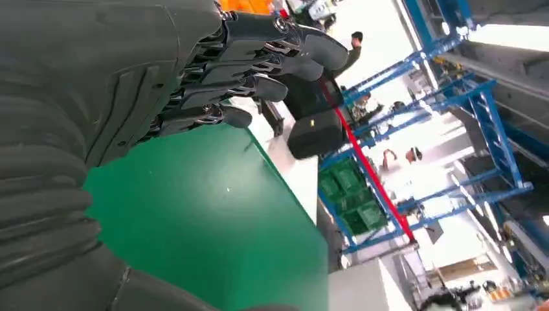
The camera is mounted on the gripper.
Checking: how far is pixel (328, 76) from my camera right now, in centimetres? approx. 186.1 centimetres
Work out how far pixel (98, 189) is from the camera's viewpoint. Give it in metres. approx. 0.359 metres
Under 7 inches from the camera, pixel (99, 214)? no
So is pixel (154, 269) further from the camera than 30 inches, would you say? no
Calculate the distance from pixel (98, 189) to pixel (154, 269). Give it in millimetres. approx. 130 millimetres
